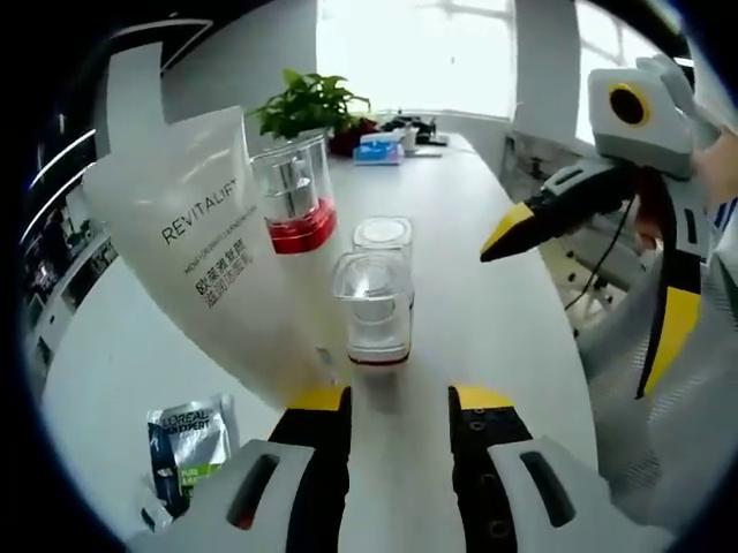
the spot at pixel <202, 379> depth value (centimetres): 16.8
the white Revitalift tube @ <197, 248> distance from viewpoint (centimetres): 4.8
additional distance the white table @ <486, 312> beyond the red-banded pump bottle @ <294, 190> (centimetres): 13.1
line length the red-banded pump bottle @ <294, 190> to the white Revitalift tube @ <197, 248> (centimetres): 5.8
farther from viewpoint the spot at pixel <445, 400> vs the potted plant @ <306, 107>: potted plant @ <306, 107>
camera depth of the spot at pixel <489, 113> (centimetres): 159.2
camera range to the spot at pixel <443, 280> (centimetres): 26.5
